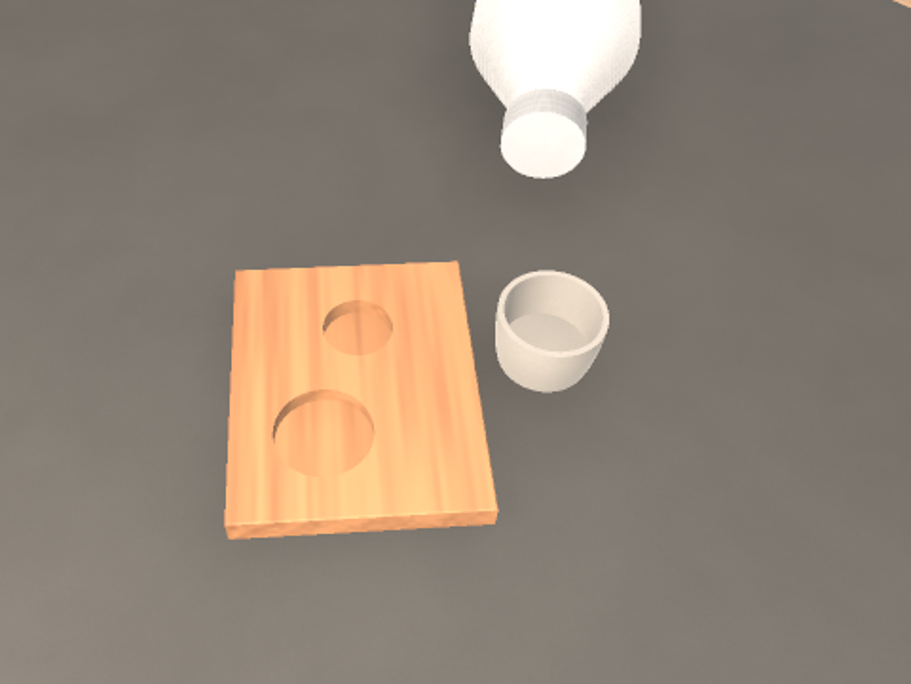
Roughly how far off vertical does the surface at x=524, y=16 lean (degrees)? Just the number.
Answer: 50
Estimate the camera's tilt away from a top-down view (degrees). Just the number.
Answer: 37
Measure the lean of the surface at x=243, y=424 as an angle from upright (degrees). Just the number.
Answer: 90
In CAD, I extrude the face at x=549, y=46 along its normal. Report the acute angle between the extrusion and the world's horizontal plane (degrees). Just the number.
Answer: 63
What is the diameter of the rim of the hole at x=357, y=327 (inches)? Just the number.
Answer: 1
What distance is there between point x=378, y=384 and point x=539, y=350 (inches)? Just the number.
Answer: 2
